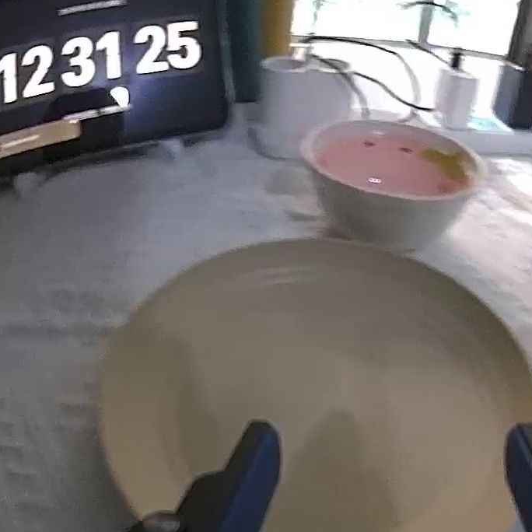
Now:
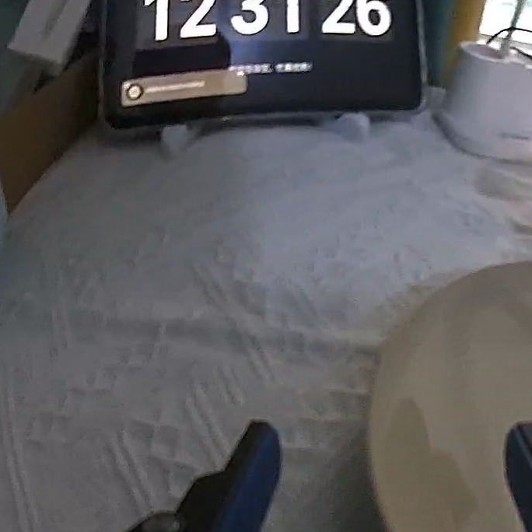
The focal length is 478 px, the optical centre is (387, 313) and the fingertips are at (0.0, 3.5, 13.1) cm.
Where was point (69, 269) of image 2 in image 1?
out of view
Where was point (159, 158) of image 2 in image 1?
[16, 201]
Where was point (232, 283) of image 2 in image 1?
[50, 292]
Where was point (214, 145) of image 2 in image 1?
[57, 184]
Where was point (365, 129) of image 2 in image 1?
[177, 152]
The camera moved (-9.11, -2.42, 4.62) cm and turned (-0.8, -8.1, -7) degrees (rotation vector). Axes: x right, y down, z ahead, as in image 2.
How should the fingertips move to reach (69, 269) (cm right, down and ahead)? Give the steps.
Match in image 1: out of view, so can't triangulate
Estimated depth ≈ 20.2 cm
Right of the camera ≈ -16.1 cm
Down from the camera ≈ -2.2 cm
From the fingertips = (right, down, depth) − fingertips = (-16.1, -2.2, 20.2) − (0.0, 3.5, 13.1) = (-16.1, -5.7, 7.1) cm
Between the fingers? no
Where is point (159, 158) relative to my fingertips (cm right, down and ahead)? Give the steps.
Match in image 1: (16, 201)
Lens distortion: too large to triangulate
Estimated depth ≈ 28.2 cm
Right of the camera ≈ -15.3 cm
Down from the camera ≈ -10.4 cm
From the fingertips = (right, down, depth) − fingertips = (-15.3, -10.4, 28.2) − (0.0, 3.5, 13.1) = (-15.3, -13.9, 15.1) cm
Between the fingers? no
